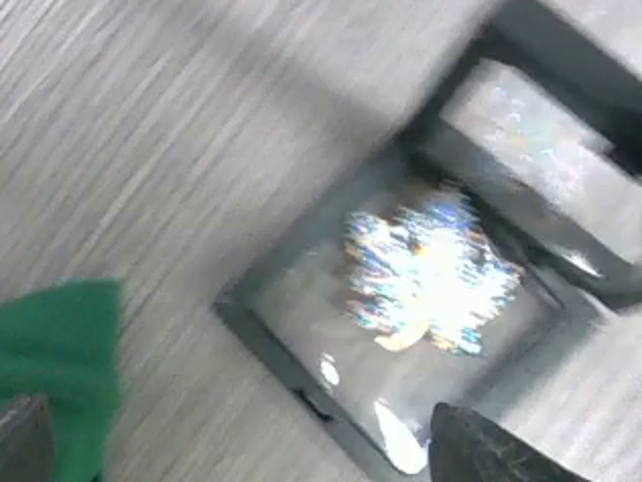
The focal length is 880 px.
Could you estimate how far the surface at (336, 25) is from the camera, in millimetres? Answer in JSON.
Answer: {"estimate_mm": 232}
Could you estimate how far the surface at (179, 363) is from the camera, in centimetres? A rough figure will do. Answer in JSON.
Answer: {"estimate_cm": 22}
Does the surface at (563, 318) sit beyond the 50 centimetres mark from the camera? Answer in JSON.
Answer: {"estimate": false}
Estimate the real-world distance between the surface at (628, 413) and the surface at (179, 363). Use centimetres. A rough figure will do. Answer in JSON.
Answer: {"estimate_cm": 12}
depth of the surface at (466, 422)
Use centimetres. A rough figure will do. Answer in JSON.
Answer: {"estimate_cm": 13}
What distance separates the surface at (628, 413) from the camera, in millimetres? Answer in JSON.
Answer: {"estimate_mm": 230}
